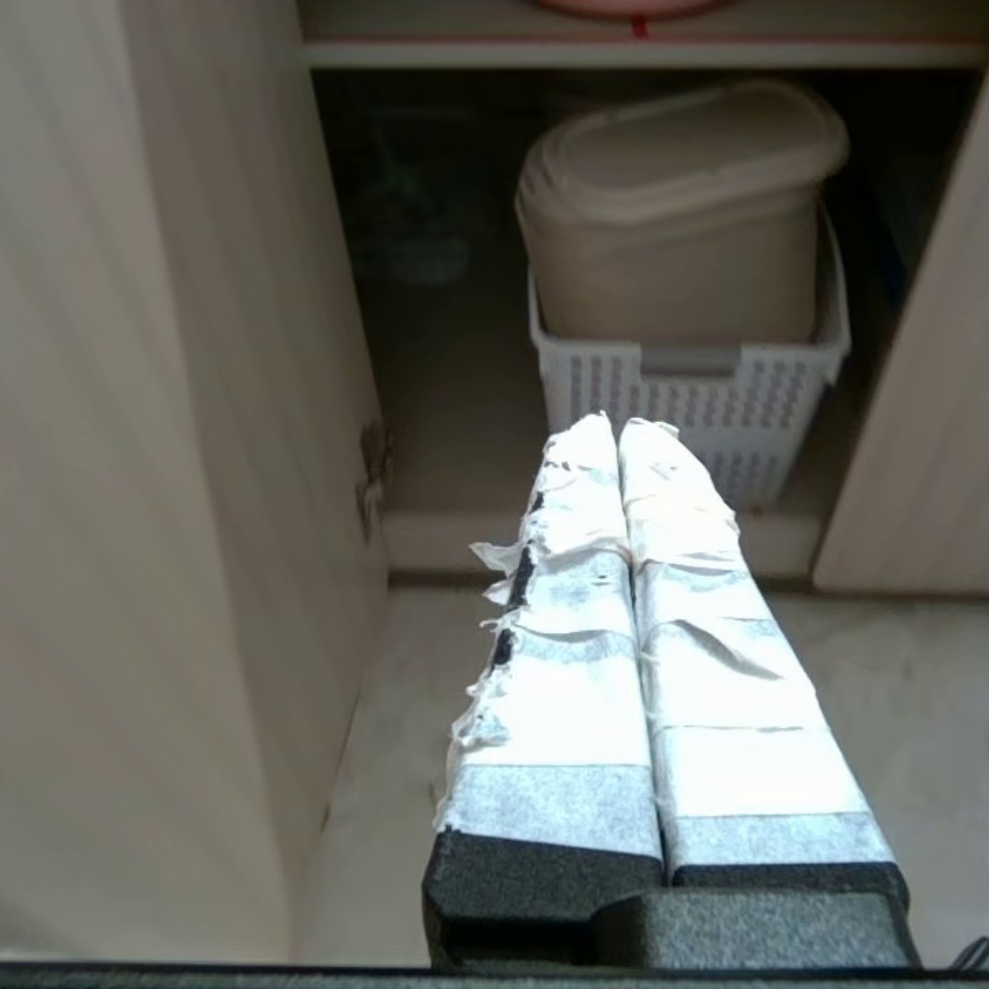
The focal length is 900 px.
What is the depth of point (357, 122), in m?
1.18
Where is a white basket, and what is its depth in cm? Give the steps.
Location: (738, 393)
Edges: (547, 409), (847, 349)
Apparent size = √((847 - 547)² + (409 - 349)²) = 306 px
Physical size ≈ 25.1 cm
Distance = focal length × physical size / apparent size = 900 × 25.1 / 306 = 73.8 cm
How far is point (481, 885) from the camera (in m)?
0.07
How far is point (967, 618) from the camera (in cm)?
86.6
